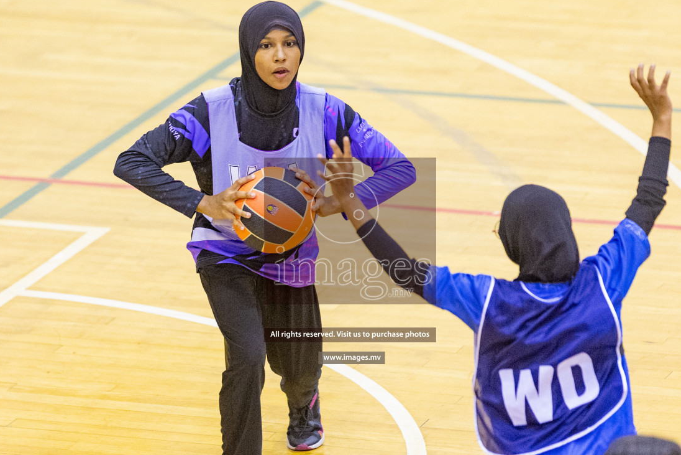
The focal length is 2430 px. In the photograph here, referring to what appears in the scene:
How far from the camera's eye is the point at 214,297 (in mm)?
10499

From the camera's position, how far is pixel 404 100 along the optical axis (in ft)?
67.3

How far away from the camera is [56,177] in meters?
18.3

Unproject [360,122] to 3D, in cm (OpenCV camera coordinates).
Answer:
(9, -47, 1096)

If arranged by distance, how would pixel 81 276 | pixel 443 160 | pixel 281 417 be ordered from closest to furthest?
pixel 281 417
pixel 81 276
pixel 443 160

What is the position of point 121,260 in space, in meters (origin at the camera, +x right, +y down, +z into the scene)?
(-1.45, 0.22, 16.02)

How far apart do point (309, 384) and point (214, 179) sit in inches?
58.6

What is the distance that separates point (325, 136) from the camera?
35.7 ft

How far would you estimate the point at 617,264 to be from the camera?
26.1ft

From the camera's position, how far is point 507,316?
760cm

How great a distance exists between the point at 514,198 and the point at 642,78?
1.20 meters

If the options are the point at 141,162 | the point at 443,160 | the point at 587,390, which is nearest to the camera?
the point at 587,390

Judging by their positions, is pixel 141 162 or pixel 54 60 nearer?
pixel 141 162

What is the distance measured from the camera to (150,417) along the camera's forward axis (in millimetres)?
12749

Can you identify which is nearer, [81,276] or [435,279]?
[435,279]

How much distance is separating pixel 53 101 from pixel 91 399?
808cm

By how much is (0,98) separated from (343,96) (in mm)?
2992

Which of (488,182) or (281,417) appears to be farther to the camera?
(488,182)

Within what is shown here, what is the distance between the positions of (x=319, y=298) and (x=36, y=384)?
266 cm

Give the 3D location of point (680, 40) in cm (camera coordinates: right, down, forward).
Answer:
(315, -173, 2250)

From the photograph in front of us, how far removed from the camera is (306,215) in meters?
10.5

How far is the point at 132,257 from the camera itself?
52.8 ft

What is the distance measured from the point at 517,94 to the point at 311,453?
29.8ft
